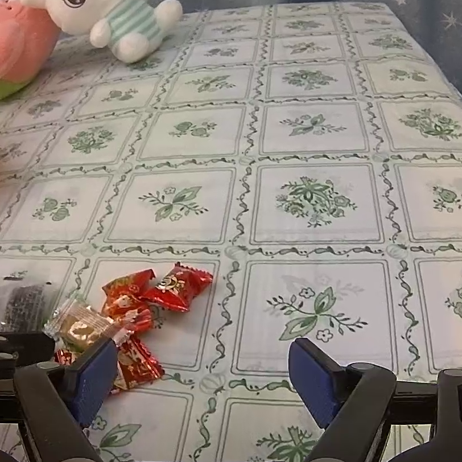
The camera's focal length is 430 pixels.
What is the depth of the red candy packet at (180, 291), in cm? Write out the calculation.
Physical span ≈ 2.0 cm
Endpoints: (166, 275), (190, 303)
Apparent span = √((190 - 166)² + (303 - 275)²) = 37 px
Distance from the camera = focal length · physical span / apparent span = 430 · 2.0 / 37 = 23.2 cm
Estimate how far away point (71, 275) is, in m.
0.28
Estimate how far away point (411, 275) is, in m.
0.22
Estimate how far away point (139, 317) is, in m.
0.23
